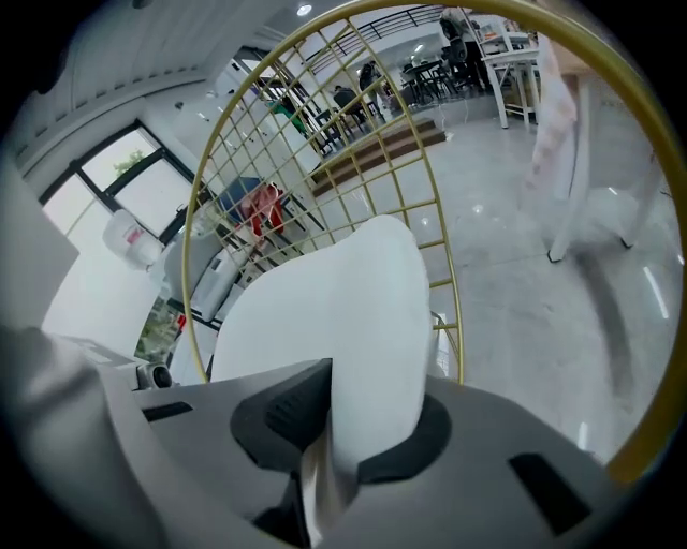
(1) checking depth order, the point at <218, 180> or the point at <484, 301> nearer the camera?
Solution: I'd say the point at <484, 301>.
